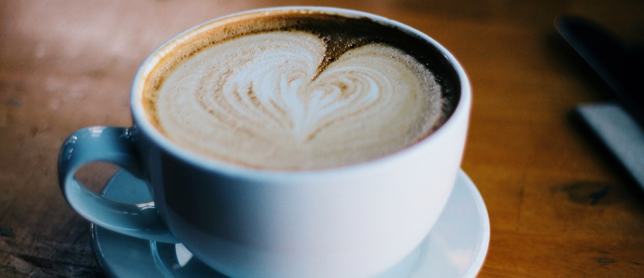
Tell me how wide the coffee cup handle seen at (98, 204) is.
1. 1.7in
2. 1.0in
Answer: 2.
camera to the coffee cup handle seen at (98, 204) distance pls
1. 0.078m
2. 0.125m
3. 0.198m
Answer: 3.
